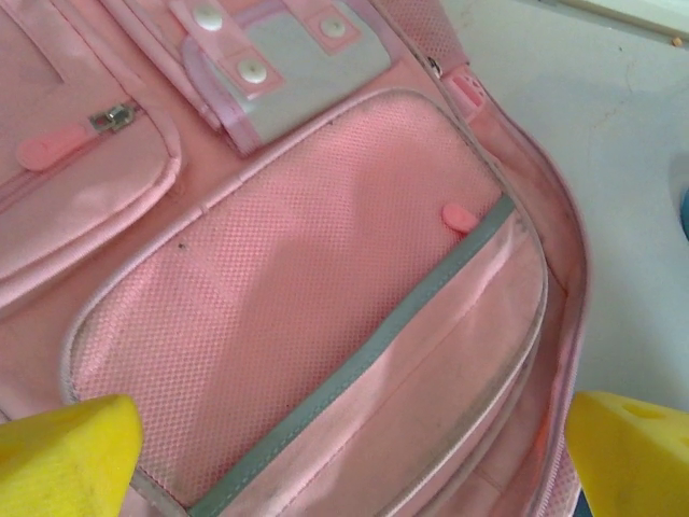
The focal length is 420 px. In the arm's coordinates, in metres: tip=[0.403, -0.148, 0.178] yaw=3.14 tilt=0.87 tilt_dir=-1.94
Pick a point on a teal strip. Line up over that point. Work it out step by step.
Teal strip: pixel (285, 431)
Where the gripper would land: (269, 407)
Offset right in the picture ≈ 0.006 m
Offset up in the picture ≈ -0.010 m
Picture right, in the arm's axes = (cos(yaw), sin(yaw)) = (cos(3.14), sin(3.14)) = (-1.000, 0.002)
Picture up, in the arm's axes = (-sin(yaw), cos(yaw)) = (-0.002, -1.000)
Move = offset right × picture right + offset up × picture up = 0.006 × (-1.000, 0.002) + (-0.010) × (-0.002, -1.000) = (-0.006, 0.010) m
New position = tip + move = (0.403, -0.148) + (-0.006, 0.010) = (0.397, -0.138) m
Length of the move = √((-0.006)² + 0.010²) = 0.012 m
Lined up already (within 0.02 m)? 0.012 < 0.02, so yes
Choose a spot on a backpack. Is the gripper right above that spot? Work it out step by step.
Backpack: pixel (283, 232)
Where the gripper would land: (269, 407)
Offset right in the picture ≈ 0.002 m
Offset up in the picture ≈ 0.075 m
Picture right, in the arm's axes = (cos(yaw), sin(yaw)) = (cos(3.14), sin(3.14)) = (-1.000, 0.002)
Picture up, in the arm's axes = (-sin(yaw), cos(yaw)) = (-0.002, -1.000)
Move = offset right × picture right + offset up × picture up = 0.002 × (-1.000, 0.002) + 0.075 × (-0.002, -1.000) = (-0.002, -0.075) m
New position = tip + move = (0.403, -0.148) + (-0.002, -0.075) = (0.401, -0.223) m
Length of the move = √((-0.002)² + (-0.075)²) = 0.075 m
Lined up (within 0.02 m)? 0.075 ≥ 0.02, so no
